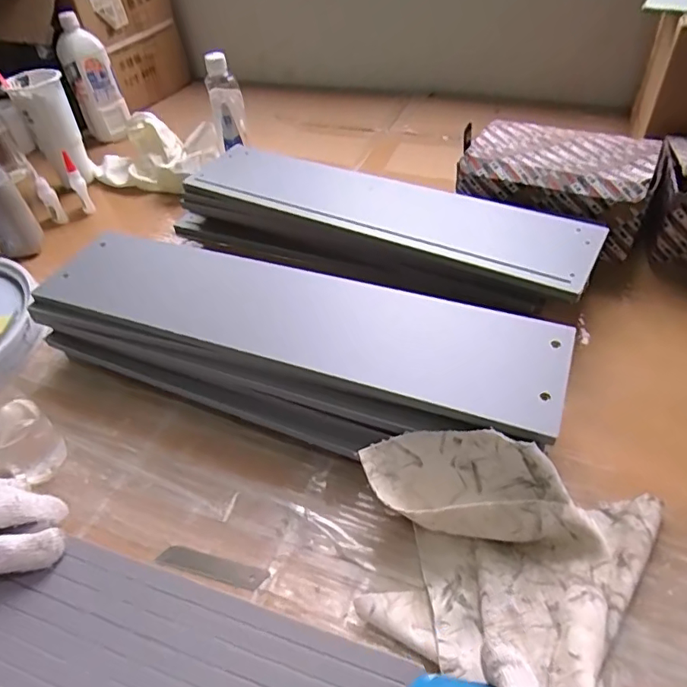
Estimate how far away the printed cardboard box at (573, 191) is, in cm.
72.8
